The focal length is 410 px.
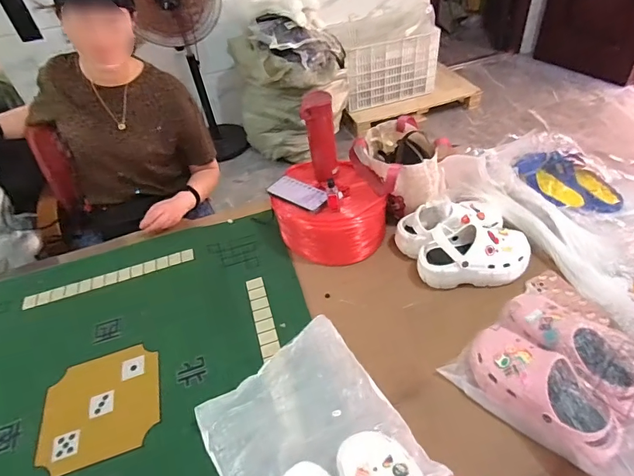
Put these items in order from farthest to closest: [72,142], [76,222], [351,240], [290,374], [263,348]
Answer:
[76,222]
[72,142]
[351,240]
[263,348]
[290,374]

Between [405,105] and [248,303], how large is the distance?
1764 mm

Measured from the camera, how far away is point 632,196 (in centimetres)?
95.6

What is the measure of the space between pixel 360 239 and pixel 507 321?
1.213 feet

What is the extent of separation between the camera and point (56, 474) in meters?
0.72

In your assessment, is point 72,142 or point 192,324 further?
point 72,142

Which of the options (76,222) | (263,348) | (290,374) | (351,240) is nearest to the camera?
(290,374)

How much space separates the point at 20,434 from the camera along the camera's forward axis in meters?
0.78

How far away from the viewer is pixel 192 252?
3.422 feet

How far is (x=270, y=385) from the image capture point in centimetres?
76.2

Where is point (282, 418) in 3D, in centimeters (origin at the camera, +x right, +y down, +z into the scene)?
(-5.8, 31.5, 72.7)

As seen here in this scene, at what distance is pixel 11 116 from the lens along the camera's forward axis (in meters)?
1.23

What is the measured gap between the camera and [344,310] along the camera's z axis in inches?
34.33

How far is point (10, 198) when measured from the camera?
1.35 m

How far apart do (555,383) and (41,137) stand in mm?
1404

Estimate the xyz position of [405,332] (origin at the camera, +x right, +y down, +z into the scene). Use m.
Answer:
(0.179, 0.189, 0.811)

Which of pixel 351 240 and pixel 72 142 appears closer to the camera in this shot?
pixel 351 240

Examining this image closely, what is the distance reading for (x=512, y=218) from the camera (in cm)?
91.0

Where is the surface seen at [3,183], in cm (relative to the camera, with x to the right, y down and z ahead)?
(-93.6, -16.2, 131.9)

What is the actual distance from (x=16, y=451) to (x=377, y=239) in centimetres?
79.2

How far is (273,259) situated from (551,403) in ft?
2.11

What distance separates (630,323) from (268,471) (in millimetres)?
711

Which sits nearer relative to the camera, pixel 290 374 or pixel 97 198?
pixel 290 374
